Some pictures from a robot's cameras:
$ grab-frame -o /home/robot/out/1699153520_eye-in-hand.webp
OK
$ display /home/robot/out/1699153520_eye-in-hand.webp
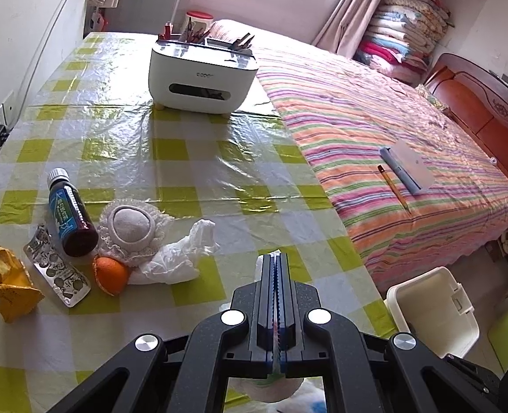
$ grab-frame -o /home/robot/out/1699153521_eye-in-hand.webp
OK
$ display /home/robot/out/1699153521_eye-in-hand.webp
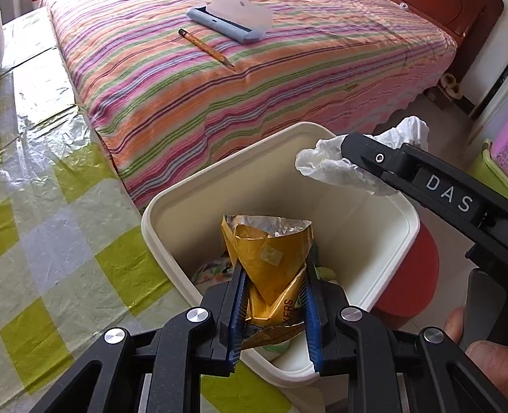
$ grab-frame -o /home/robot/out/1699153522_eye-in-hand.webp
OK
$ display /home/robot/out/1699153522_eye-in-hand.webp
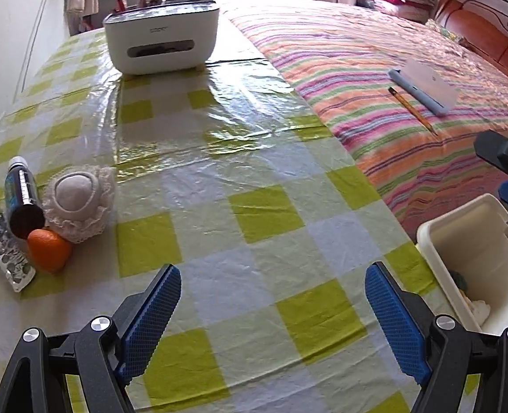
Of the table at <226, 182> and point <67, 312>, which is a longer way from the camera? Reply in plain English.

The table at <226, 182> is the farther one.

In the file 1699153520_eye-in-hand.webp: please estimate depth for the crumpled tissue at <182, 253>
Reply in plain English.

Approximately 25.4 cm.

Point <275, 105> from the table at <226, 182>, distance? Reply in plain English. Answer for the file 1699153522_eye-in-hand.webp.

~17.2 cm

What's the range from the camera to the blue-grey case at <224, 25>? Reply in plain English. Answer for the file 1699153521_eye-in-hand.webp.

The blue-grey case at <224, 25> sits about 36.9 cm away.

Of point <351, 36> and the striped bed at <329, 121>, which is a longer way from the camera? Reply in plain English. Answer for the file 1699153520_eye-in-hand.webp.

Looks like point <351, 36>.

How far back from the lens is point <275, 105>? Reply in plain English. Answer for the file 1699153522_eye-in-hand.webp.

Close to 37.9 cm.

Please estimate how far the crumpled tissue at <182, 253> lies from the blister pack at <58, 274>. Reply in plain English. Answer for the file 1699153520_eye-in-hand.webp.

It's about 13.9 cm.

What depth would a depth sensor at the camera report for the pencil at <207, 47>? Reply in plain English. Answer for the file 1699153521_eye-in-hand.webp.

The pencil at <207, 47> sits about 34.3 cm away.

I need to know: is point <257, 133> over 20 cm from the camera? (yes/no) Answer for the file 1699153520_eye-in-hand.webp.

Yes.

